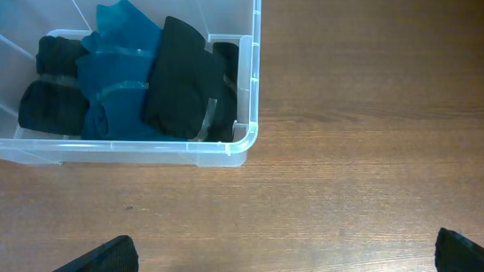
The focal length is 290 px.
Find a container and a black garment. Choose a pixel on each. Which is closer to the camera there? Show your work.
Container: at (36, 12), depth ≈ 45.7 cm
Black garment: at (54, 104), depth ≈ 40.9 cm
Compare the depths: 40.9 < 45.7
Answer: black garment
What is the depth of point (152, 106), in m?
0.354
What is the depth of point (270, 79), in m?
0.494
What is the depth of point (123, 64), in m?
0.399
